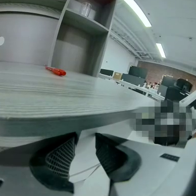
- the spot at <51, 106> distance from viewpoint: 0.035 meters.
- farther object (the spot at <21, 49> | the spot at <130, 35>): The spot at <130, 35>.
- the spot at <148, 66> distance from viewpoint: 4.623 meters.
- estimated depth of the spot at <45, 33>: 0.265 meters.
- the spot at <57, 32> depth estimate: 0.216 meters.
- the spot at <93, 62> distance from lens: 0.439 meters.
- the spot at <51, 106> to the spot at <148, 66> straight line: 6.131 meters.
